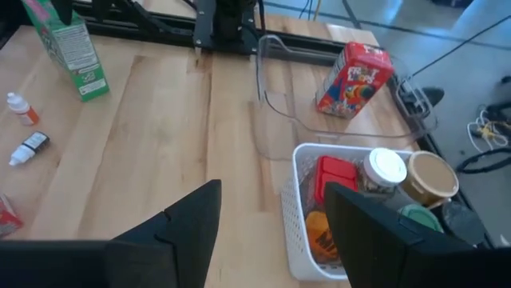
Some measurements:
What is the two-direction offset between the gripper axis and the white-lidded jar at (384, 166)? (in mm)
Right: 133 millimetres, down: 65 millimetres
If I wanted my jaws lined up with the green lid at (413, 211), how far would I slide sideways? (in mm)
Right: 149 millimetres
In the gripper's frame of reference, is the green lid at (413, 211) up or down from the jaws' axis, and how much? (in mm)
Down: 96 millimetres
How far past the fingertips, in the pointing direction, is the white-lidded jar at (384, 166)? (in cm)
16 centimetres
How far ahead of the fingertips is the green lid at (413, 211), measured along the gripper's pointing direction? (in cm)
12 centimetres
